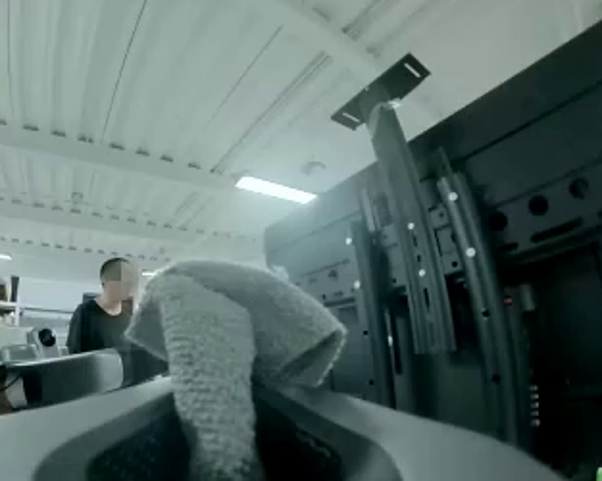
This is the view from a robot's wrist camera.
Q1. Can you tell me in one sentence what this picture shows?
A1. A grey towel is bunched up in the foreground beneath a white ribbed ceiling, with the back of a large dark screen-like panel and its metal mount on the right and a person in dark clothing in the background on the left.

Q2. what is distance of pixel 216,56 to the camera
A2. approximately 5.1 feet

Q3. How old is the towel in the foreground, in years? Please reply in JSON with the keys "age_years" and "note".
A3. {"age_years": null, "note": "The towel's age can't be told from the photo."}

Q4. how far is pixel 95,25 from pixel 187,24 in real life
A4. approximately 1.8 feet

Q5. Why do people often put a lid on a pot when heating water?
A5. To make it boil faster

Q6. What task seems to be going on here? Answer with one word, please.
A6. Wiping

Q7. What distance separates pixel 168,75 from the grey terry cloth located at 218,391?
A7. approximately 6.7 feet

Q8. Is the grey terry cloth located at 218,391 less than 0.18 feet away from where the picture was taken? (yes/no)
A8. no

